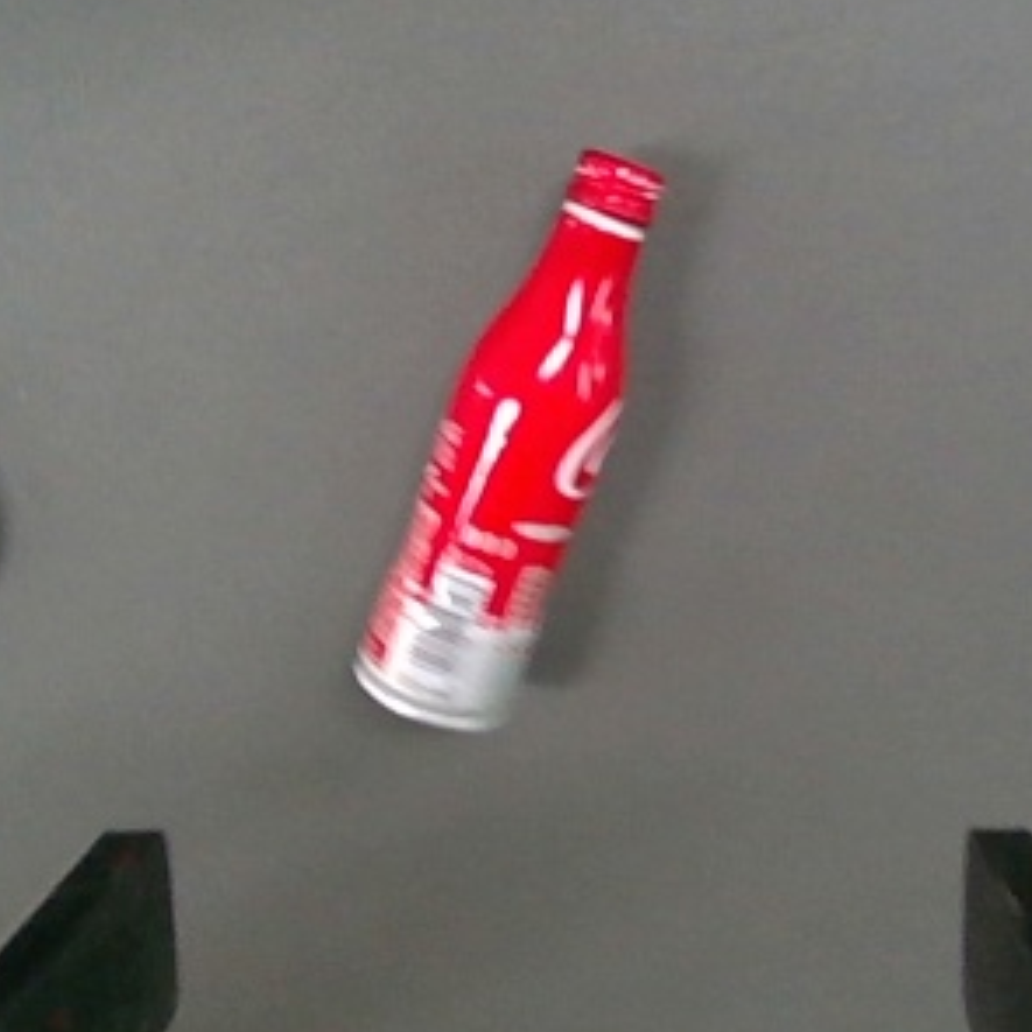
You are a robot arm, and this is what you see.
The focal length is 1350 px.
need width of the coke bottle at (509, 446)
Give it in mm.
51 mm
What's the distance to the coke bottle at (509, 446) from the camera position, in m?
0.41 m
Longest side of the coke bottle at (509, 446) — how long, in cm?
19 cm
